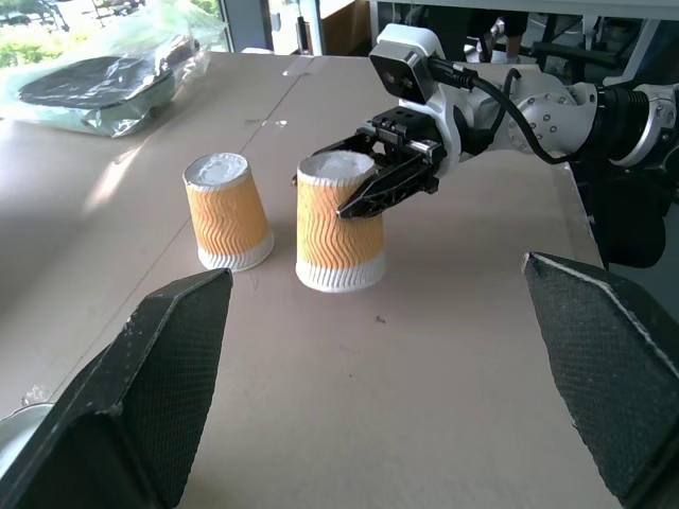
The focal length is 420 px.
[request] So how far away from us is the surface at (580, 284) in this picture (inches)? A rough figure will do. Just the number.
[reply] 3
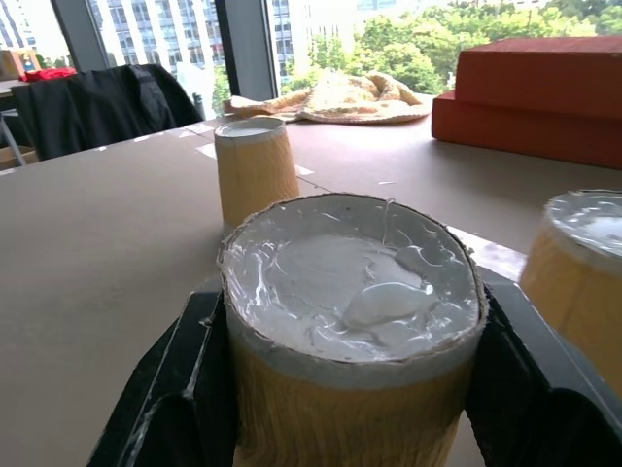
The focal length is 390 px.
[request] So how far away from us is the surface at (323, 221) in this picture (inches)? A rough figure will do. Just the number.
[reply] 4
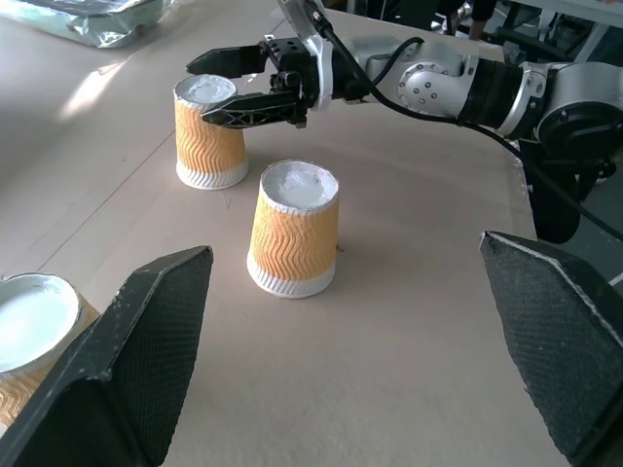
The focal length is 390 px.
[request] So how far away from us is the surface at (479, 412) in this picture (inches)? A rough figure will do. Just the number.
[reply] 10
